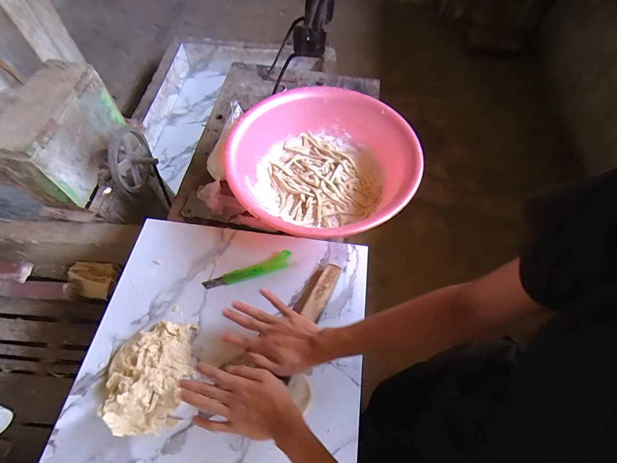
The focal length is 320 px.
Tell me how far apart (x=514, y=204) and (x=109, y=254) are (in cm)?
198.7

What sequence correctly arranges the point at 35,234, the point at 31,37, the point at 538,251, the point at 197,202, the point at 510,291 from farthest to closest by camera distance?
the point at 31,37 > the point at 35,234 > the point at 197,202 > the point at 510,291 > the point at 538,251

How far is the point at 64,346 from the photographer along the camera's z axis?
3.131ft

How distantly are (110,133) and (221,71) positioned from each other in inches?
61.03

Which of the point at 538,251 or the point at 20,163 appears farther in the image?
the point at 20,163

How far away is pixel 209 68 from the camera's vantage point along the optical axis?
90.42 inches

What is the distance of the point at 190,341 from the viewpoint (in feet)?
1.92

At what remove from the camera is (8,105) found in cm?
79.2

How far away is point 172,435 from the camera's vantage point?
1.678 ft

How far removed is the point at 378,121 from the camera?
797mm

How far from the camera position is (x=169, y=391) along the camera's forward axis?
0.53 m

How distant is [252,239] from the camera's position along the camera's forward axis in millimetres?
695

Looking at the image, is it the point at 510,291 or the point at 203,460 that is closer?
the point at 510,291

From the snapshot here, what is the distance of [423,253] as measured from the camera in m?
1.64

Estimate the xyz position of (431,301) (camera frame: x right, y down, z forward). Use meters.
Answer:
(0.168, 0.096, 0.433)

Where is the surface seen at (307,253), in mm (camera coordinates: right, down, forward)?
(-3, 47, 675)

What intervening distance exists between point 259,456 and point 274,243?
377 mm

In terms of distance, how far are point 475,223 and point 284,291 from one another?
58.40 inches

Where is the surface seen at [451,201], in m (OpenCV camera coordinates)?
(0.815, -0.171, 1.800)

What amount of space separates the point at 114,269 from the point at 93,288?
0.08 meters

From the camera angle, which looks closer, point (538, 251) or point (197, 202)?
point (538, 251)

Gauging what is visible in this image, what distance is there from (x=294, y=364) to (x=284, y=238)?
26.3cm

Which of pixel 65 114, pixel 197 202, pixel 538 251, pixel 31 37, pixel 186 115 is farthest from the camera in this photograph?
pixel 186 115
